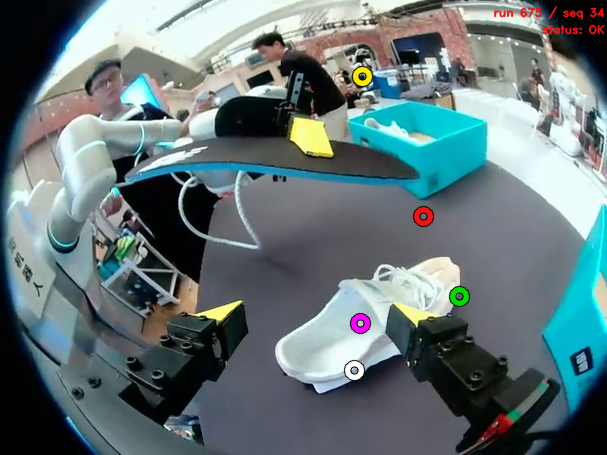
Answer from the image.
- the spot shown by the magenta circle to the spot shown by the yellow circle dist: 548 cm
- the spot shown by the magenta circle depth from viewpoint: 23 cm
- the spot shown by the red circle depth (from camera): 40 cm
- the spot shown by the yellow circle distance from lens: 377 cm
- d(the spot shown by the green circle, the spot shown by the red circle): 20 cm
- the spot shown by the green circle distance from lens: 26 cm
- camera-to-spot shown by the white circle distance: 18 cm
